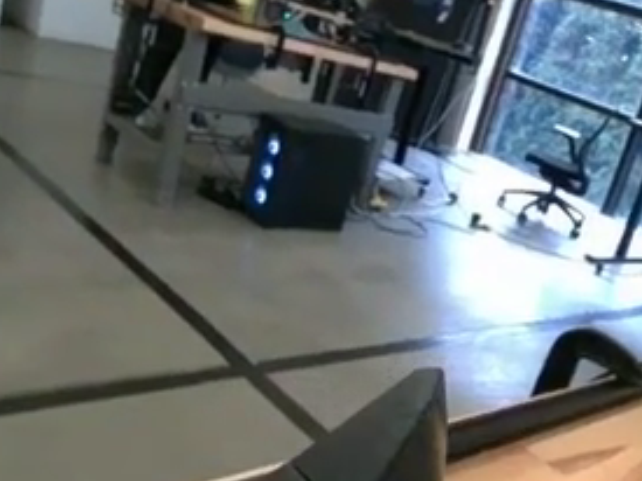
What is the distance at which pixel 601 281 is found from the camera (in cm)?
403.7

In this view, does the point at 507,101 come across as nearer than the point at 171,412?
No

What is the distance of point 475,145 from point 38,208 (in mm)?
3488

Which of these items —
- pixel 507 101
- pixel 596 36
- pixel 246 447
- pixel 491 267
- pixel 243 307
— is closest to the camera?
pixel 246 447

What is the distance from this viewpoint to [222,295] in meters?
2.781

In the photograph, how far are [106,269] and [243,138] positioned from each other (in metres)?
1.253

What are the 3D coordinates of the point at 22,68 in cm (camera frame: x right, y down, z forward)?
(-178.0, -105.2, 521.6)

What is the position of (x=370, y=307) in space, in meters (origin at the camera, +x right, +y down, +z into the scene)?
(0.200, 0.259, 2.972)

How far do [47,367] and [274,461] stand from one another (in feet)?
2.127

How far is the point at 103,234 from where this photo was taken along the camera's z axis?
3056mm

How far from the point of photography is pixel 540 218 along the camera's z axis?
5.019 meters

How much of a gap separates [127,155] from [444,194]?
194.9 cm

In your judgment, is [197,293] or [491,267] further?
[491,267]

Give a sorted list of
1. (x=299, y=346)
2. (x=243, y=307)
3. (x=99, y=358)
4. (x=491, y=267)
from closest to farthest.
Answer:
(x=99, y=358) < (x=299, y=346) < (x=243, y=307) < (x=491, y=267)

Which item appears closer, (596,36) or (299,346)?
(299,346)

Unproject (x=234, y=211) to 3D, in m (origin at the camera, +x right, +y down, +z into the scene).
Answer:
(-0.372, -0.132, 3.686)

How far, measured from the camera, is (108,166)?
12.596 ft

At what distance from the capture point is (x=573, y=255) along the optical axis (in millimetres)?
4479

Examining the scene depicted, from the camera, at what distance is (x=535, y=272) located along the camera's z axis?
12.897 feet

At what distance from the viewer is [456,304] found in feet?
10.521

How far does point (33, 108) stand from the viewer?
4463 millimetres

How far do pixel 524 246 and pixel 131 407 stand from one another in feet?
9.549

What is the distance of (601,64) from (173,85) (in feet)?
10.064
